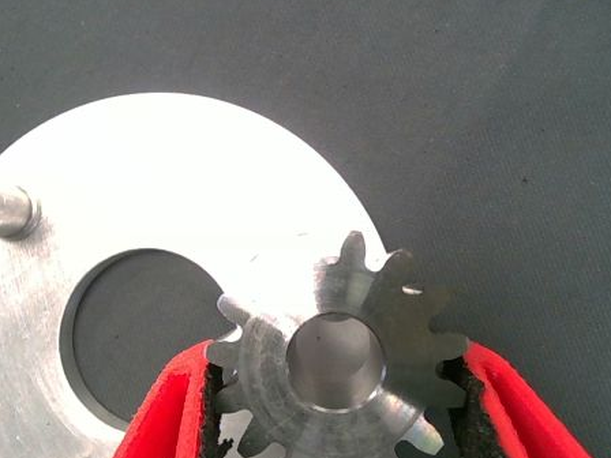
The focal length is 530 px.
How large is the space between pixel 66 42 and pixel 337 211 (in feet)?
0.310

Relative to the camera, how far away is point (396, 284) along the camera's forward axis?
8.2cm

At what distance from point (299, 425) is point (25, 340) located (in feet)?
0.314

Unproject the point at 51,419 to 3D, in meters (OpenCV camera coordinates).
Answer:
(-0.068, 0.051, 0.137)

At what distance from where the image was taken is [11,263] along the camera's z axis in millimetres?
141

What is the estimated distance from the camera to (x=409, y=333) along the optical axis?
0.082 meters

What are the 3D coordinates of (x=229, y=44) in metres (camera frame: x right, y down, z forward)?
(-0.022, -0.052, 0.149)

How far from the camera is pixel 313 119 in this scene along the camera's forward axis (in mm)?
146

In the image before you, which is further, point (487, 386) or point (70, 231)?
point (70, 231)

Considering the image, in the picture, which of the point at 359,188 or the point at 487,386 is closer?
the point at 487,386

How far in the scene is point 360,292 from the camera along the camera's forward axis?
0.081m

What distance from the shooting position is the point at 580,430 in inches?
5.38

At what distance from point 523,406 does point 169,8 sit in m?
0.136

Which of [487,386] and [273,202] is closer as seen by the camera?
[487,386]

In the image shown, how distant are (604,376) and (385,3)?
11.6 cm

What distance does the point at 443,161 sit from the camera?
14.4 centimetres

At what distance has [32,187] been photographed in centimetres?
14.2

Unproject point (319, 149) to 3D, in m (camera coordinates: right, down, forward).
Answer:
(0.004, -0.022, 0.145)

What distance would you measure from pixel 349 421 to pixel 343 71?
0.099 metres

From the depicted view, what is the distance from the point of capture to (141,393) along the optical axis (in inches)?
5.59
